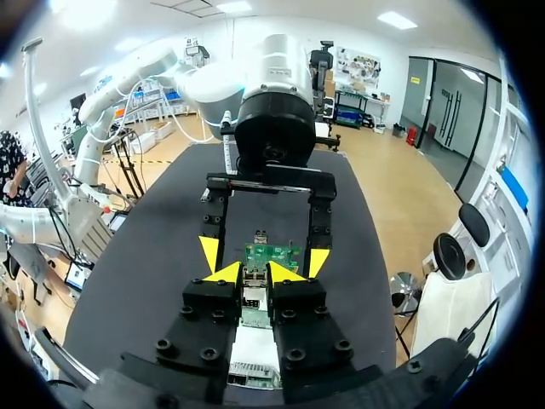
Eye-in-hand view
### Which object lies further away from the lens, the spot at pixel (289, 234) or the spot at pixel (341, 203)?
spot at pixel (341, 203)

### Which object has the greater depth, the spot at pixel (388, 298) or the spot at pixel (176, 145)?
spot at pixel (176, 145)

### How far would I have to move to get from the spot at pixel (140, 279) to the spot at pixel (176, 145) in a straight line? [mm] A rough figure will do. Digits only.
2781

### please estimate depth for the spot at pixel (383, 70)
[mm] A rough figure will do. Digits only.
2571

